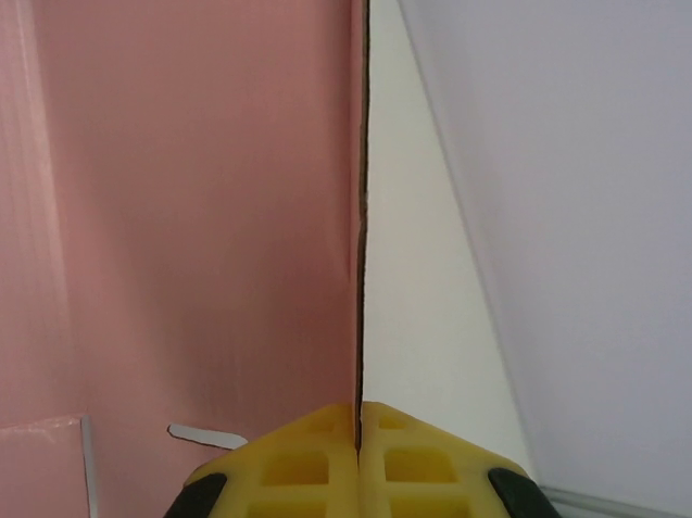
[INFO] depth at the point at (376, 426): 0.08 m
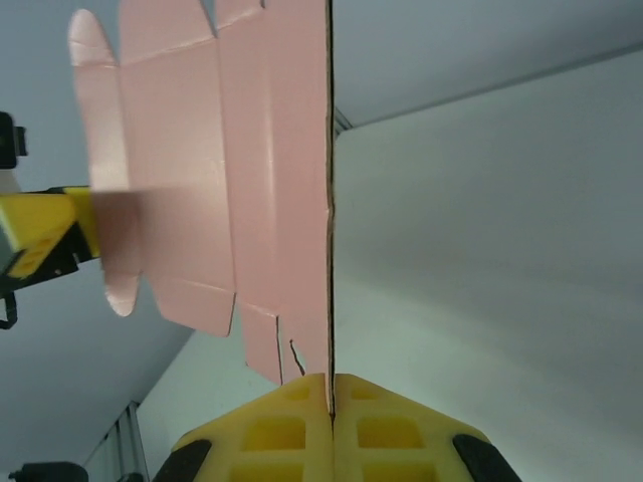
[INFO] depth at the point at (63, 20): 0.54 m
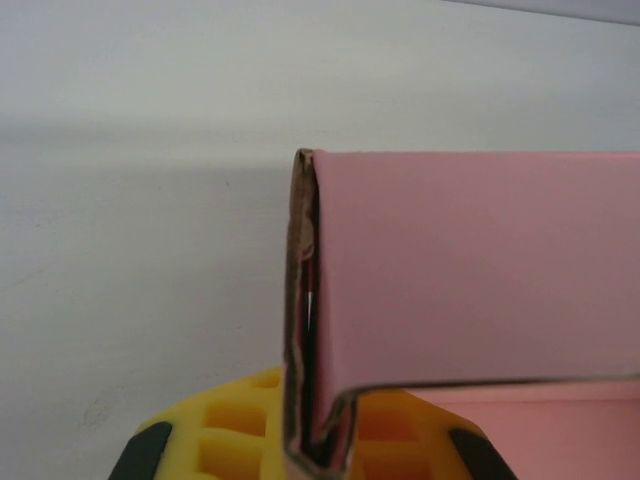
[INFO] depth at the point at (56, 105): 0.25 m
